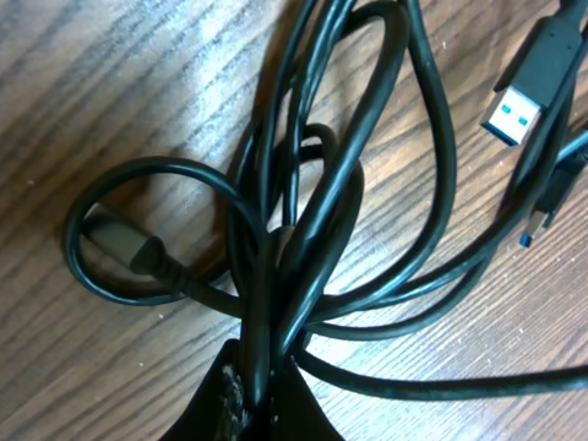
So how far away from us is the spot at <452, 347> in this picture, in inches? A rough figure will do.
Around 8 inches.
Does the spot at <272, 165> lie farther from the camera than the spot at <513, 300>? True or false?
False.
what is distance of the spot at <565, 61> to the camera
Report lengths in inches. A rough figure will do.
Around 6 inches.
Which has the lower depth value, the spot at <186, 192> or the spot at <381, 143>?
The spot at <186, 192>.
Estimate the distance from the camera to the spot at <61, 376>. Report lengths in inches. A rough figure will do.
Around 5 inches.
Please estimate how far the spot at <452, 347> lies from the spot at <565, 61>. Report lengths in inches. A rough figure will do.
Around 5 inches.
